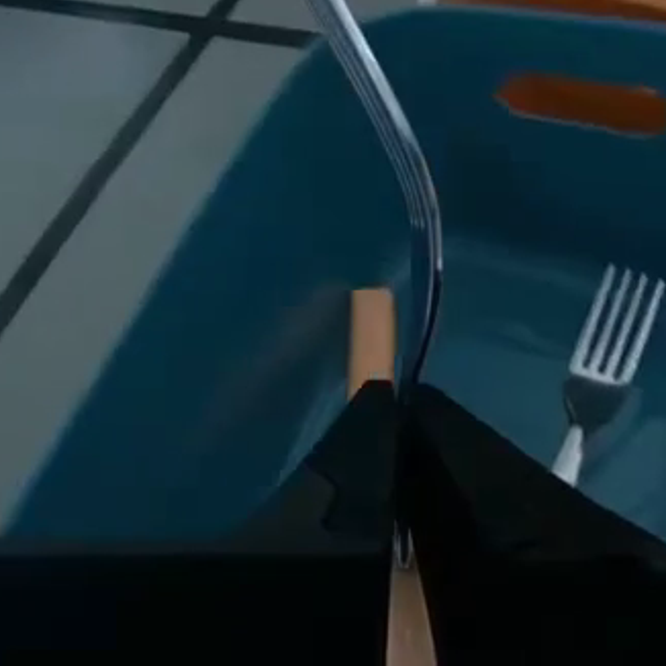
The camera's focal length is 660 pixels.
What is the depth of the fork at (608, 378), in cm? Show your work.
Actual span ≈ 2.6 cm
Edges: (568, 363), (631, 387)
Span in pixels = √((631 − 568)² + (387 − 363)²) = 67 px
Depth = focal length × actual span ÷ span in pixels = 660 × 2.6 ÷ 67 = 25.6 cm
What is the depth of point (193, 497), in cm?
22.9
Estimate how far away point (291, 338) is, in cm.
26.9
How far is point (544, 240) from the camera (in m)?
0.293
